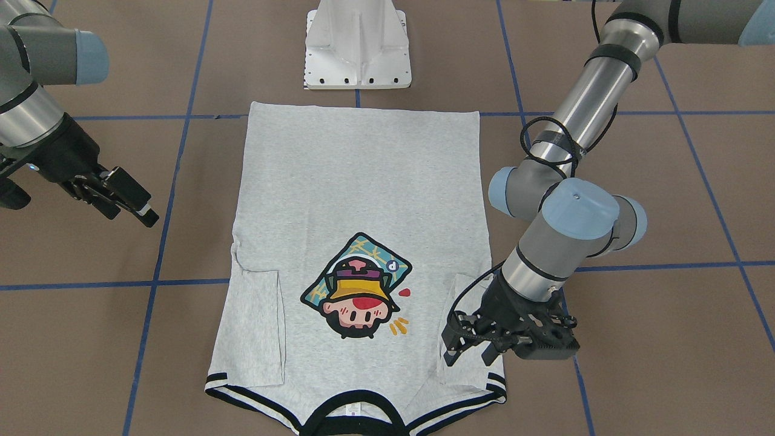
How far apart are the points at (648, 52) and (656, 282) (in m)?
0.455
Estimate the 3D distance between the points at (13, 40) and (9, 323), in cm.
53.2
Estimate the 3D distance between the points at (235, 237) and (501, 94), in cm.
71.9
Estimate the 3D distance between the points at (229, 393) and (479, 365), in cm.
44.7
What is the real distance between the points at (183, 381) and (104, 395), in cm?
13.2
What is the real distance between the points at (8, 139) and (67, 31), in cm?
19.9
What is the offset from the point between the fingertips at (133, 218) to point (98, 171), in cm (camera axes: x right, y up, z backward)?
0.8, 6.0, 8.8
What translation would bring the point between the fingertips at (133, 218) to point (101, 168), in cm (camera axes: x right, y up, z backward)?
1.2, 6.5, 8.8
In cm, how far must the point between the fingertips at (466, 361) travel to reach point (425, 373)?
12.3
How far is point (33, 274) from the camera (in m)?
0.810
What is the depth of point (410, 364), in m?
0.765
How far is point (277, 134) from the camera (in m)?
0.964
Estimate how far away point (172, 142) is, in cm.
95.0
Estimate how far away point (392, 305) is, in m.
0.811
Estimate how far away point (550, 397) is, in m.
0.750
